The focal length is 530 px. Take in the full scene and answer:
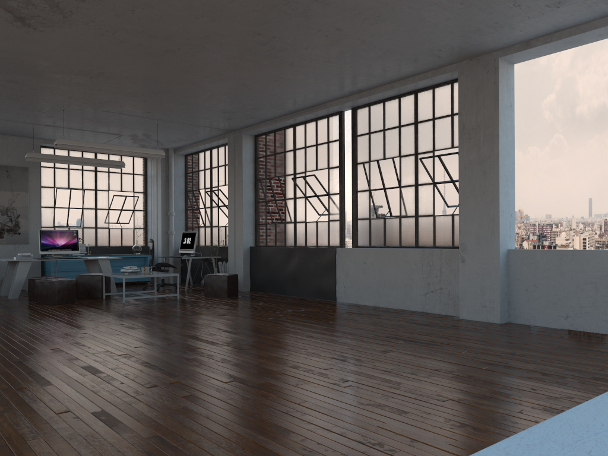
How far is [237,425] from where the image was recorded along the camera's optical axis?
2834 millimetres

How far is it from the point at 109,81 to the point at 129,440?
20.0 feet

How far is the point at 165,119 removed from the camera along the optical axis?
9.67 meters

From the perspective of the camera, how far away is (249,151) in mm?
10650

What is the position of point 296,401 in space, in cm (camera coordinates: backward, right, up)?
(-325, -5, -98)

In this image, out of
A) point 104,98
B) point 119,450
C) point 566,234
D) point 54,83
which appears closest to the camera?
point 119,450

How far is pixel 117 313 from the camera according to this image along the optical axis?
7.35 metres

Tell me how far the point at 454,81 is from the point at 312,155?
303cm

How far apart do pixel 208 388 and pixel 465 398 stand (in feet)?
5.49

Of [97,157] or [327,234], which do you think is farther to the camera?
[97,157]

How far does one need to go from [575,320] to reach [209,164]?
8.68 meters

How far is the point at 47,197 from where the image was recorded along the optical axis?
11843mm

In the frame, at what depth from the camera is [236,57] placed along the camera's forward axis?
6.46 meters

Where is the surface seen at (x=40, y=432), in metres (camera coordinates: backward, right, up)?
(-2.75, -1.38, -0.99)

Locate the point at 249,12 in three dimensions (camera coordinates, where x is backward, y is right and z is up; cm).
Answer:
(-520, -54, 228)

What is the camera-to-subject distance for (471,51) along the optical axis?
6324 millimetres

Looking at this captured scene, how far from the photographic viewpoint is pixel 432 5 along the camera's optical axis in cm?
506

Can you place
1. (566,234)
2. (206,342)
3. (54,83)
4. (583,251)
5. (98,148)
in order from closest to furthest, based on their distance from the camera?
(206,342) < (583,251) < (54,83) < (98,148) < (566,234)

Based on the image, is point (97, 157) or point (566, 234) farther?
point (566, 234)

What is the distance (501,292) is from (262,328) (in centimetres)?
287

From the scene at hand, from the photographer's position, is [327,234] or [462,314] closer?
[462,314]

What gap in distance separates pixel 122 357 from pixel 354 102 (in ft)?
17.8

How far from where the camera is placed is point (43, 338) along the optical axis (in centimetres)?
544
